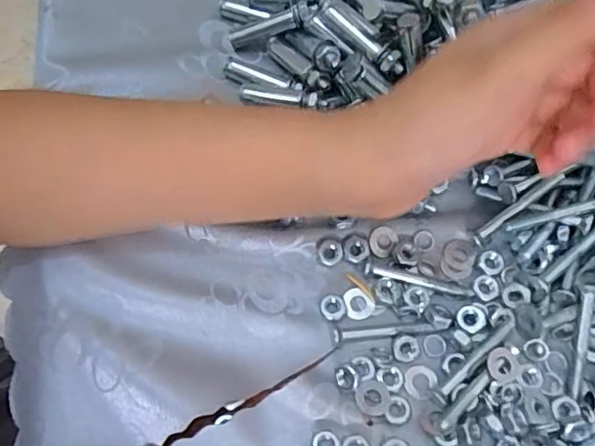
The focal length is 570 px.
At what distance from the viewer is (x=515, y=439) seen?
0.894 feet

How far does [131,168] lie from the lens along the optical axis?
258mm

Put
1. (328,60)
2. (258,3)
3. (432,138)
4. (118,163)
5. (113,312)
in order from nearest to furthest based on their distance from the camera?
(432,138) < (118,163) < (113,312) < (328,60) < (258,3)

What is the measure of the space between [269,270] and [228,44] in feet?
0.49

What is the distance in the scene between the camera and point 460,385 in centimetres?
28.2

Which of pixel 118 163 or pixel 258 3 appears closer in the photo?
pixel 118 163

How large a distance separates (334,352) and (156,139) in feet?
0.45

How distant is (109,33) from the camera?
36.3cm

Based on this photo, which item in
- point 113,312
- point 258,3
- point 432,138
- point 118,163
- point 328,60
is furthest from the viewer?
point 258,3

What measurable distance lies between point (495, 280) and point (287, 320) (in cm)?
11.0

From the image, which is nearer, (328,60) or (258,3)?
(328,60)

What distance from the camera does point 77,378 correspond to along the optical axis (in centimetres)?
27.7

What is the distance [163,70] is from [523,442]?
286 mm

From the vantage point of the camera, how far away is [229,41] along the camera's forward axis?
356mm

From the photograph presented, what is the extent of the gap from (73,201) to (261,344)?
11.6 cm

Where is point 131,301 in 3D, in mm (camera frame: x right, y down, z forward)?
(-87, 41, 292)

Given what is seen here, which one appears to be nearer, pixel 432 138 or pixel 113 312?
pixel 432 138

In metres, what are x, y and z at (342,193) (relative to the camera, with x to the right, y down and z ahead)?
(0.018, -0.012, 0.236)

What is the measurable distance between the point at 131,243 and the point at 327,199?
4.83 inches

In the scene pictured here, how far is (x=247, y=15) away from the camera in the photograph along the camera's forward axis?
364mm

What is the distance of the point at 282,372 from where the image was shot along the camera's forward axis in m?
0.28

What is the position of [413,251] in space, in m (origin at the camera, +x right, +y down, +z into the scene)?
(0.061, 0.015, 0.310)

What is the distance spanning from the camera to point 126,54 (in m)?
0.35
